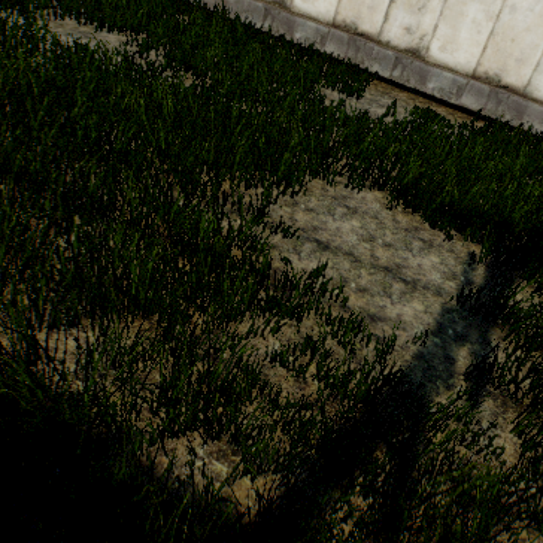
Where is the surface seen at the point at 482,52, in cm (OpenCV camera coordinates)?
(486, -504, 1010)

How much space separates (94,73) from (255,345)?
4922mm

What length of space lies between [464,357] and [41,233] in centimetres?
366

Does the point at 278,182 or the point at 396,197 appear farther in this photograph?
the point at 396,197

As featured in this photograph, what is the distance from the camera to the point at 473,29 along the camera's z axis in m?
9.95

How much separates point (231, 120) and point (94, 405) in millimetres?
4704

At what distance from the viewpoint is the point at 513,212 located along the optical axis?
20.4 feet

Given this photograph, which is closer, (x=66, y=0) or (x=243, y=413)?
(x=243, y=413)

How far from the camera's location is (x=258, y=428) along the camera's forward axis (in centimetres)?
307

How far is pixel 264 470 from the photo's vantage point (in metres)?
2.92

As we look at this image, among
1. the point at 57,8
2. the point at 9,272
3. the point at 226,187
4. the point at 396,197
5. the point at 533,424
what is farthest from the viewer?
the point at 57,8

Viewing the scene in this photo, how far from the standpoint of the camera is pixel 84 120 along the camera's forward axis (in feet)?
15.6

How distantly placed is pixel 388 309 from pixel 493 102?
8.52 metres

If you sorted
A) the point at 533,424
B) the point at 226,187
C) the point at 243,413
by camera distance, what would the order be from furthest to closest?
the point at 226,187
the point at 533,424
the point at 243,413

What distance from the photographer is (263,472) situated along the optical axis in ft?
9.64

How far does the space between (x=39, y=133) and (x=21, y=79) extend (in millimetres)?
1429

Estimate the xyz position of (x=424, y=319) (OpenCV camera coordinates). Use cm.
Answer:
(145, 45, 441)

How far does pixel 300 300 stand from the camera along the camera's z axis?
12.9 feet

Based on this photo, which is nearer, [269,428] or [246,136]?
[269,428]

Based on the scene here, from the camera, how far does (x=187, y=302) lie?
12.9ft

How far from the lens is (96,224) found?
407cm

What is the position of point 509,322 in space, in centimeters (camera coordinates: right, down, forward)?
(232, 50, 449)

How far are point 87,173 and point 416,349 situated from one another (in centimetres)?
336
